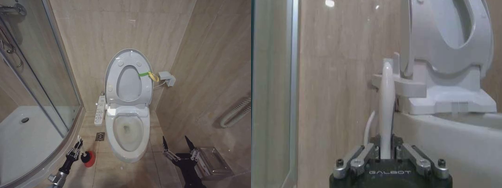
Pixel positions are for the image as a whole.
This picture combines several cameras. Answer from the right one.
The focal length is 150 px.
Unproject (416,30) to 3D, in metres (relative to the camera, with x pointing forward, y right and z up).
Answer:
(0.547, 0.144, 0.173)

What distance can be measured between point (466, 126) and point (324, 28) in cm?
74.7

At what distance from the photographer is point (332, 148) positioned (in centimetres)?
79.5

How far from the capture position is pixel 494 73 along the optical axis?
91.1 centimetres

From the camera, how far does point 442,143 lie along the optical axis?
1.196 feet

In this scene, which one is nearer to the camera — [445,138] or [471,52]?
[445,138]

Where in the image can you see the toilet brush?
(386, 106)

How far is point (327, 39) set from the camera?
2.677 feet

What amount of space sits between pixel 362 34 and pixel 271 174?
2.105ft

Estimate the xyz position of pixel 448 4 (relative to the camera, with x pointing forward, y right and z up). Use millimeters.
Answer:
(683, 329, 307)

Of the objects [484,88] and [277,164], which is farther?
[484,88]

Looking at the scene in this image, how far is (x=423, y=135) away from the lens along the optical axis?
0.414 meters

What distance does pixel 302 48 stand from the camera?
785 mm

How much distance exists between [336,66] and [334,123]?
229mm

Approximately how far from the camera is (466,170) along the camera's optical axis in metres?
0.317

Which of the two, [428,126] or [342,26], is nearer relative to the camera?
[428,126]

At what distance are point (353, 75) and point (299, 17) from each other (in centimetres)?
34.7

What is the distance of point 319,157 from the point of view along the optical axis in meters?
0.767
